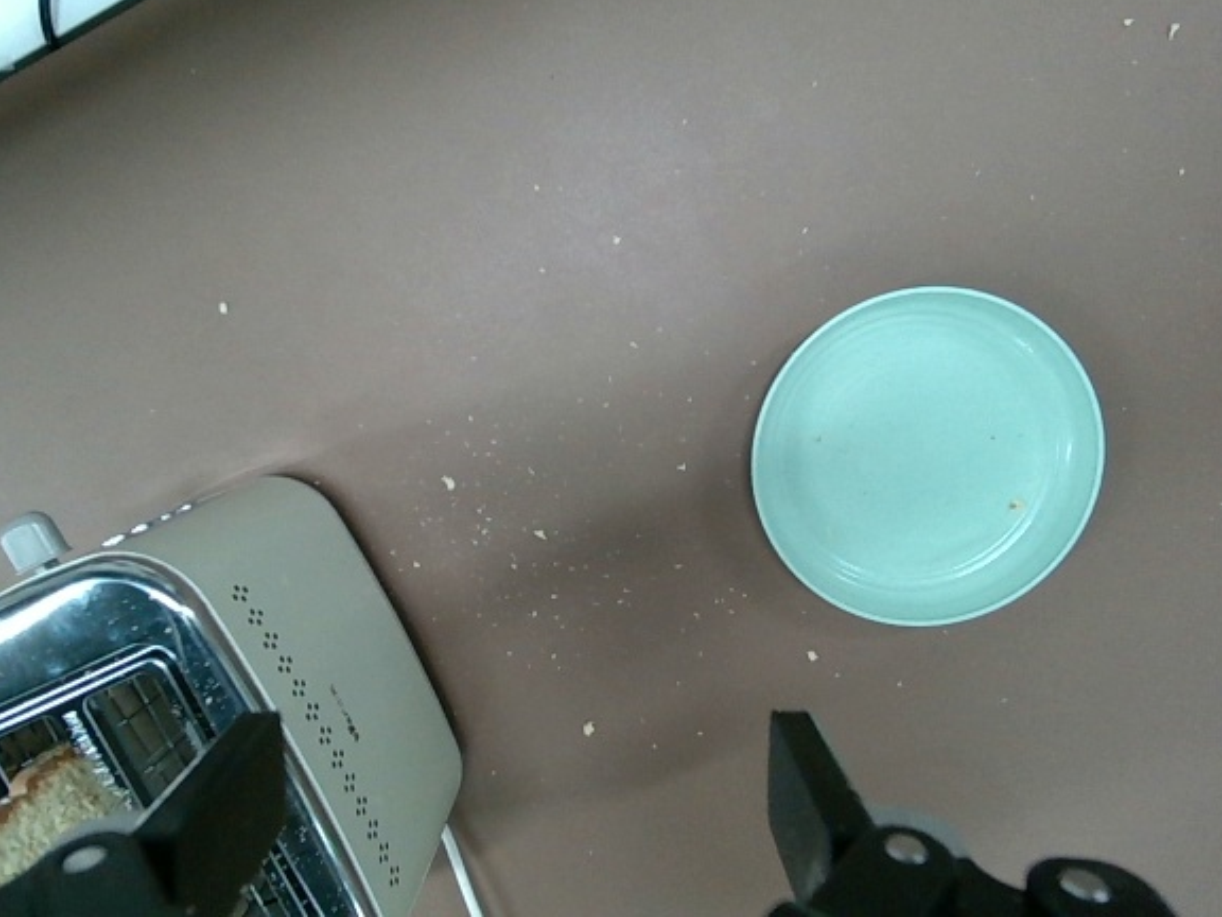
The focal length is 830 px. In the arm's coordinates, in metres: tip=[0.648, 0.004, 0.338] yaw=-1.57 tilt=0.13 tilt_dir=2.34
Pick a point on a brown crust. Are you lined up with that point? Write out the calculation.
Brown crust: pixel (28, 799)
Going straight down, the gripper lands at: (617, 417)
Gap right in the picture ~ -0.246 m
Gap up in the picture ~ -0.129 m
Picture right, in the arm's axes = (cos(yaw), sin(yaw)) = (cos(-1.57), sin(-1.57)) = (0.001, -1.000)
Picture up, in the arm's axes = (-sin(yaw), cos(yaw)) = (1.000, 0.001)
Move = gap right * picture right + gap up * picture up = -0.246 * (0.001, -1.000) + (-0.129) * (1.000, 0.001) = (-0.129, 0.246) m
Target = tip + move = (0.648, 0.004) + (-0.129, 0.246) = (0.519, 0.250) m
Distance to move = sqrt((-0.129)**2 + 0.246**2) = 0.278 m
Lined up (within 0.02 m)? 0.278 >= 0.02, so no
